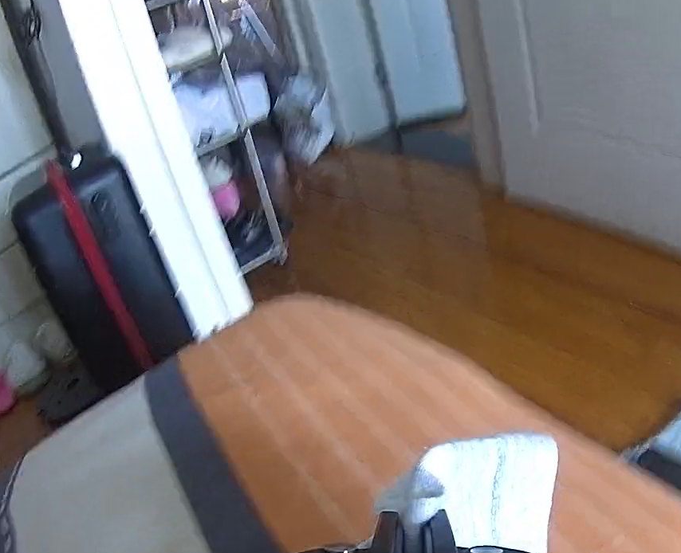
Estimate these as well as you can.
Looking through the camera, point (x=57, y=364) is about 1451 mm away.
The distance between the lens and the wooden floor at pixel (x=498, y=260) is 1318 mm.
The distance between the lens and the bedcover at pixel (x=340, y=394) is 352 mm.
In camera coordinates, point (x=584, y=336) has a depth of 1012 mm.
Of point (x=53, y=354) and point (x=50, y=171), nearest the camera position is point (x=50, y=171).
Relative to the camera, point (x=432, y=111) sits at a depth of 2548 mm.
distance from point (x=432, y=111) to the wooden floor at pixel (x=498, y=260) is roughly 1414 mm
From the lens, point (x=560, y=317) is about 1082 mm away.
